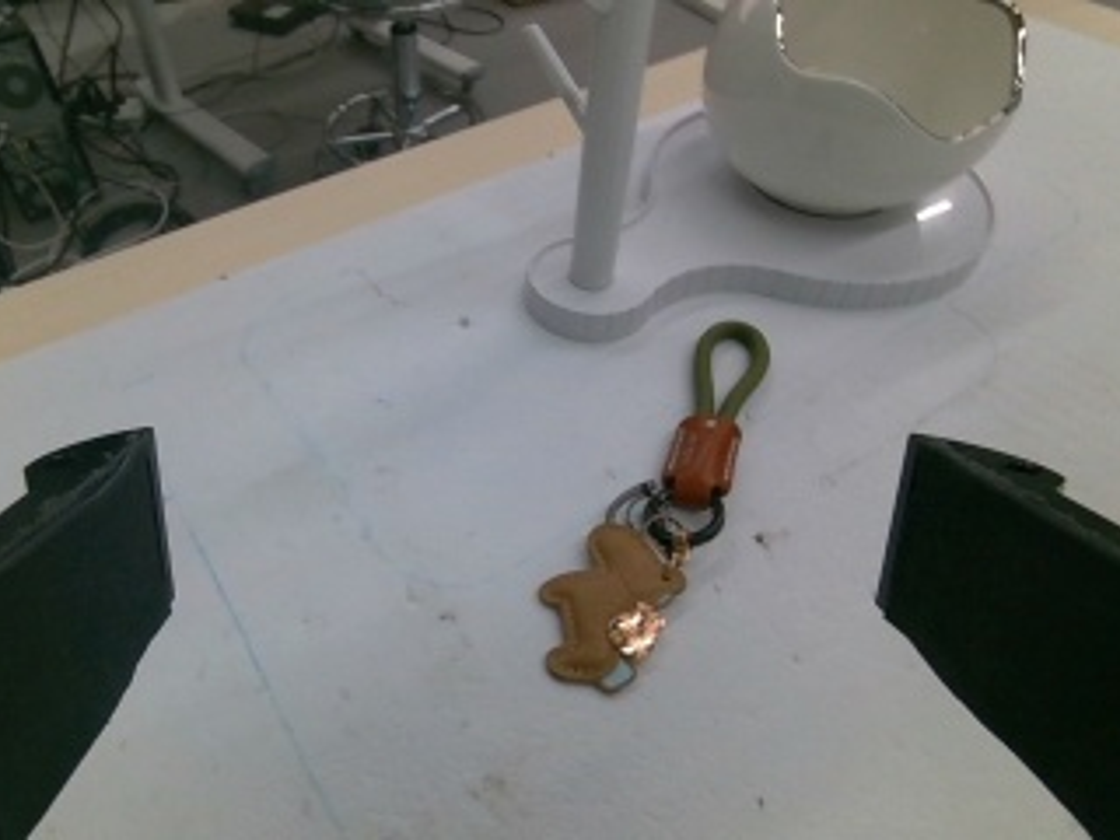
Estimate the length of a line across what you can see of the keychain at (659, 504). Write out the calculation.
Actual size ~ 3.3 cm
Edge pixels: (630, 486), (713, 538)
Apparent size = sqrt((713 - 630)**2 + (538 - 486)**2) = 98 px
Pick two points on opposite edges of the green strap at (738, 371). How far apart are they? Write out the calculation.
Actual size ~ 2.9 cm
Edge pixels: (694, 371), (764, 371)
Apparent size = 764 - 694 = 70 px
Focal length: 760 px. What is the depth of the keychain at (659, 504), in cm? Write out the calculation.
Depth = focal length * actual size / apparent size = 760 * 3.3 / 98 = 25.6 cm
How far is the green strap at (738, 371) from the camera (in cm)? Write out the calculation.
Depth = focal length * actual size / apparent size = 760 * 2.9 / 70 = 31.5 cm
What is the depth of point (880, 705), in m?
0.231
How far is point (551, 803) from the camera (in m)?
0.216
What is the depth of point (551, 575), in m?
0.263
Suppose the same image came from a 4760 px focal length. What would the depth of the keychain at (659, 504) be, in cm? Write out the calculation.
Depth = focal length * actual size / apparent size = 4760 * 3.3 / 98 = 160.3 cm
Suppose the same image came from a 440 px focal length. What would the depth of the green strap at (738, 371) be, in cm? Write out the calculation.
Depth = focal length * actual size / apparent size = 440 * 2.9 / 70 = 18.2 cm
